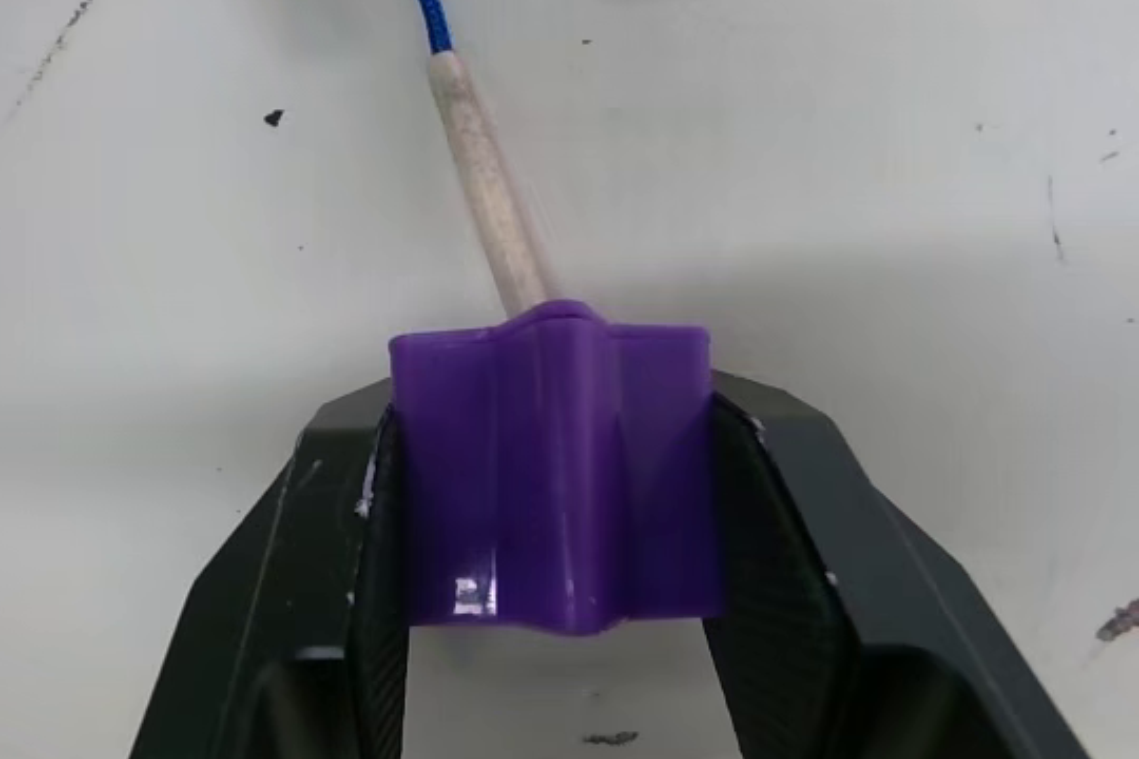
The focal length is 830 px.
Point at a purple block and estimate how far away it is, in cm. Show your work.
Location: (555, 422)
Edge pixels: (547, 304), (566, 631)
Apparent size = √((566 - 547)² + (631 - 304)²) = 328 px
Actual size ≈ 3.0 cm
Distance = focal length · actual size / apparent size = 830 · 3.0 / 328 = 7.6 cm
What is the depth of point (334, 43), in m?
0.111
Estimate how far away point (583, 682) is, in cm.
9.2
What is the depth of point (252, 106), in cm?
11.0
